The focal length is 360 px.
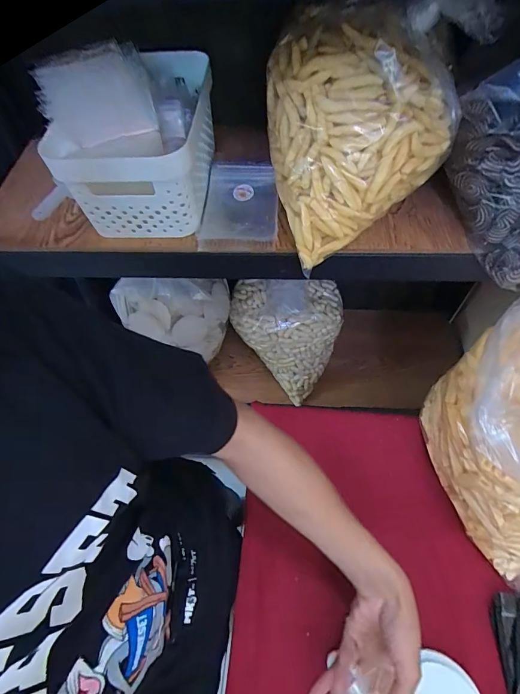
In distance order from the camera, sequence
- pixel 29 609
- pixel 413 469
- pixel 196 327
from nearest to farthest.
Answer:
pixel 29 609 → pixel 413 469 → pixel 196 327

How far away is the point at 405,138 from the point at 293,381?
587 millimetres

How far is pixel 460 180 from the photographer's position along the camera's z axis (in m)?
0.438

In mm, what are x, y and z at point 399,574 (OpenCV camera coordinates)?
(156, 253, 406)

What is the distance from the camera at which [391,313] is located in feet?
3.336

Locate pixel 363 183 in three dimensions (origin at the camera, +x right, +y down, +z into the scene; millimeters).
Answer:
(116, -183, 408)

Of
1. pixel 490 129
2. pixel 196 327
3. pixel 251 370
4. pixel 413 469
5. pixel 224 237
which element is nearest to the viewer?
pixel 490 129

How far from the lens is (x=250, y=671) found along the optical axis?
0.531 metres

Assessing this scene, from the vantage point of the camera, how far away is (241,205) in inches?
20.72

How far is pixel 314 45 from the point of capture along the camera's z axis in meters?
0.388

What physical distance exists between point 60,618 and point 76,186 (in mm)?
430

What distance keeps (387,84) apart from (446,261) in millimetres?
214

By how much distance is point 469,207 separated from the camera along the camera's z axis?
44.6 cm

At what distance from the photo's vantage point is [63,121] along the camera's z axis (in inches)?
17.54

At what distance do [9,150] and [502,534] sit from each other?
810 millimetres

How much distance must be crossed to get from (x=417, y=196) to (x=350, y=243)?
0.453 feet

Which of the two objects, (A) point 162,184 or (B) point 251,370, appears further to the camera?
(B) point 251,370

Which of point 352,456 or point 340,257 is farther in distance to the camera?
point 352,456

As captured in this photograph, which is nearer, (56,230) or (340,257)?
(340,257)

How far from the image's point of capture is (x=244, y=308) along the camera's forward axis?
815 mm

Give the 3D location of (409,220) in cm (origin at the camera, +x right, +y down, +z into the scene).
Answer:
(20.7, -17.5, 50.6)

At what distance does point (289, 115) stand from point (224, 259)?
182 millimetres

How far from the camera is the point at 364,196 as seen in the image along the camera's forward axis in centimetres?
41.5
